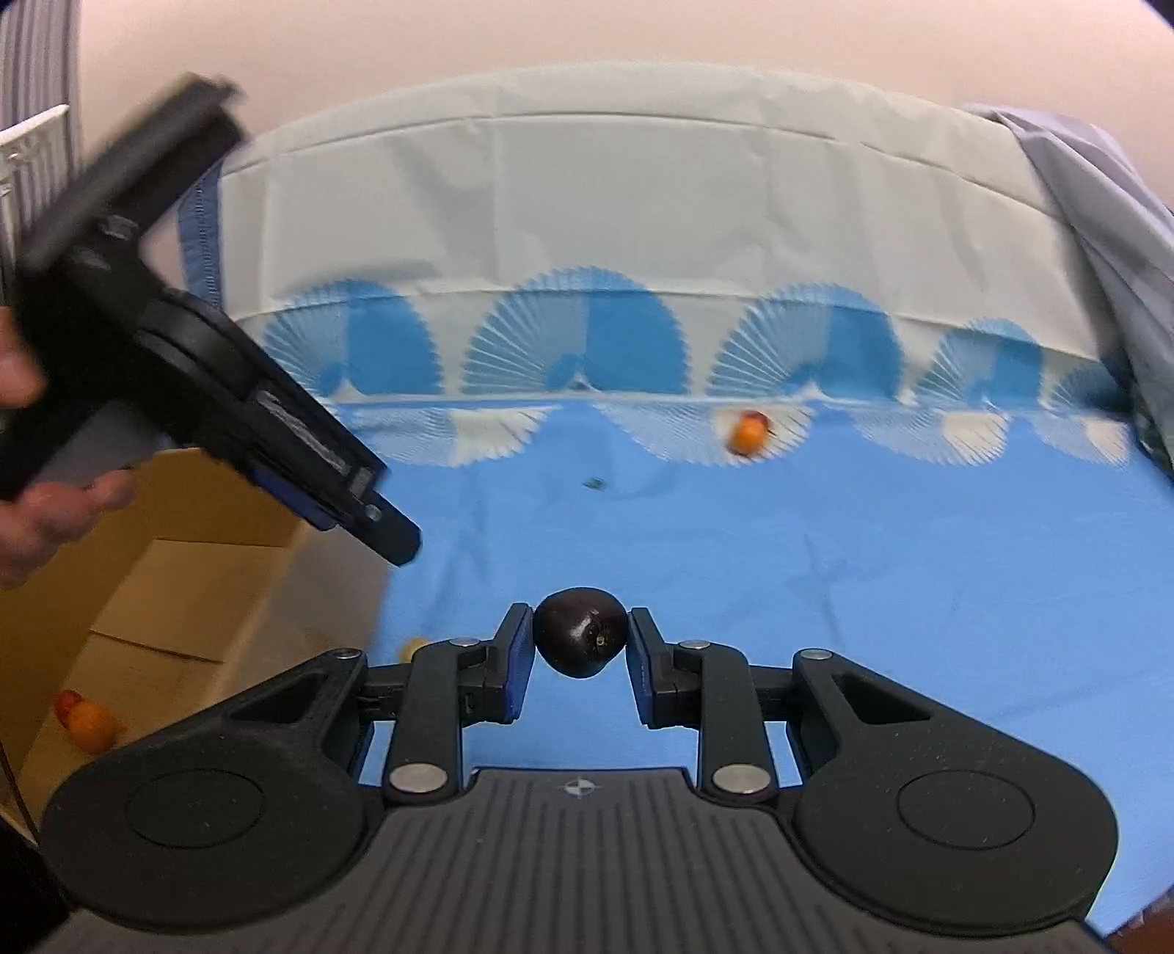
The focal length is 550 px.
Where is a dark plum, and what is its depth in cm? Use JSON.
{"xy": [580, 641], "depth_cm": 13.1}
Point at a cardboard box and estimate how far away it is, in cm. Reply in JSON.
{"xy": [199, 573], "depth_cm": 40.0}
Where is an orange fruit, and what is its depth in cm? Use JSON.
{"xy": [747, 434], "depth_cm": 55.2}
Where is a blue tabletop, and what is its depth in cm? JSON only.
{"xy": [881, 588], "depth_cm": 39.9}
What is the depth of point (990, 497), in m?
0.477
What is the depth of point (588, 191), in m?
0.566
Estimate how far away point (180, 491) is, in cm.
40.2
